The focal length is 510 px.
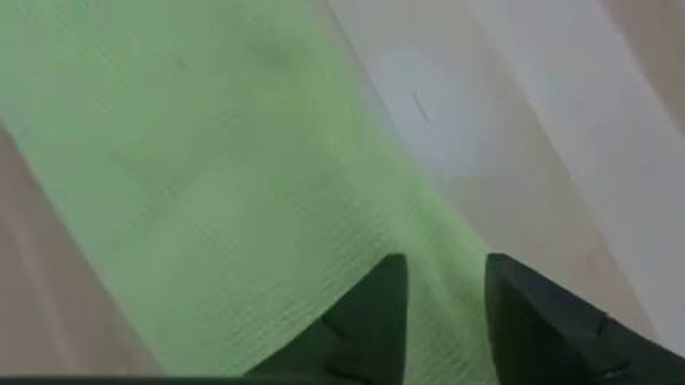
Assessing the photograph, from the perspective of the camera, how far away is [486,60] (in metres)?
0.16

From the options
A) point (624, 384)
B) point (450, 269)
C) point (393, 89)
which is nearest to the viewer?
point (624, 384)

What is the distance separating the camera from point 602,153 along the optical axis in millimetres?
161

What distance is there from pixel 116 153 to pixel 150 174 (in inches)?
0.45

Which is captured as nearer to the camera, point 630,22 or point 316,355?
point 316,355

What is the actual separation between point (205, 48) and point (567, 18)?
0.388 feet

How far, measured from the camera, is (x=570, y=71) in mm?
165

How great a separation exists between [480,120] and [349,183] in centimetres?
5.0

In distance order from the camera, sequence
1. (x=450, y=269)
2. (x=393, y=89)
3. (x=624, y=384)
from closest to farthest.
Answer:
(x=624, y=384)
(x=450, y=269)
(x=393, y=89)

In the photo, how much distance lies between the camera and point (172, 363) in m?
0.14

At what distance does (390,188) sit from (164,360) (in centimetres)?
7.6

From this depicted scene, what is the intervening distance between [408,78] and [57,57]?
101 millimetres

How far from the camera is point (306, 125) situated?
149 mm

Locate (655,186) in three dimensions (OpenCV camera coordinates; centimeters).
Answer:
(10.4, -0.2, 16.0)

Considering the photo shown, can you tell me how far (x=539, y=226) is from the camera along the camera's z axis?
0.16 m

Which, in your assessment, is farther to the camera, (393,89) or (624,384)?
(393,89)

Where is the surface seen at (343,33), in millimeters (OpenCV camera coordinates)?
(1, -51, 164)

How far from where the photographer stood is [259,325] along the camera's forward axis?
0.14m

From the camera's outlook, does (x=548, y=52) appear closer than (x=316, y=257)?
No

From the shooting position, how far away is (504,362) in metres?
0.09

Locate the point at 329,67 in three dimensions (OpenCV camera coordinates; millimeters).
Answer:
(-4, -38, 156)

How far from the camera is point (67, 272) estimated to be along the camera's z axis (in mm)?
147

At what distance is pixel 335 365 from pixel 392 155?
0.10 meters
